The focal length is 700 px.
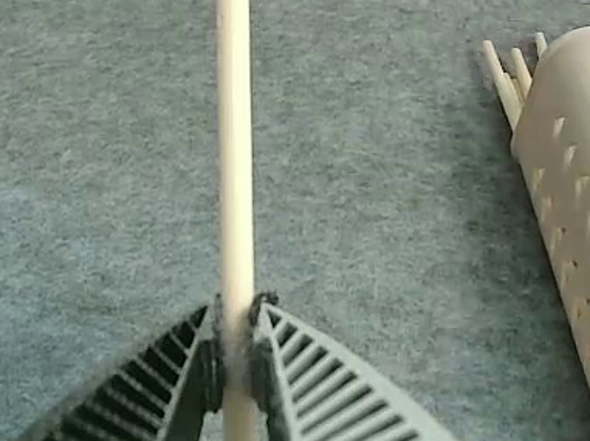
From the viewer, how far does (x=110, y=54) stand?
15.27 inches

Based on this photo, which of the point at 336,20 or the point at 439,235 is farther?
the point at 336,20

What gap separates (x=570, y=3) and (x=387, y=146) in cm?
18.2

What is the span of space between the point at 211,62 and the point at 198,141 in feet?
0.219

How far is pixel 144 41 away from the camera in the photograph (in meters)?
0.398

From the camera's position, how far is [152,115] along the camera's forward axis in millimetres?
352

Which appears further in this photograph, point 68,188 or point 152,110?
point 152,110

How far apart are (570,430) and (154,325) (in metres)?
0.150

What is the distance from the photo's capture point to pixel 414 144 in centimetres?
34.2

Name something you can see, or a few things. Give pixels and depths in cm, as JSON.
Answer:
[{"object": "held chopstick", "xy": [231, 73], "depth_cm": 12.9}]

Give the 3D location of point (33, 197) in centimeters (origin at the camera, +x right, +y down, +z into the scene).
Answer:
(-11.9, -1.1, 31.1)

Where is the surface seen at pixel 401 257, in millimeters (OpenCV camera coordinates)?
(44, 15, 293)

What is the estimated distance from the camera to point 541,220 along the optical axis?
0.961 ft

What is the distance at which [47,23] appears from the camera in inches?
16.11

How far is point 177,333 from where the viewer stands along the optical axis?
125 millimetres

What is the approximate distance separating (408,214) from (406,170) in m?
0.028

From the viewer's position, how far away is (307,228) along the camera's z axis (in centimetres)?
30.2

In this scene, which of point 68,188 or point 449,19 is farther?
point 449,19
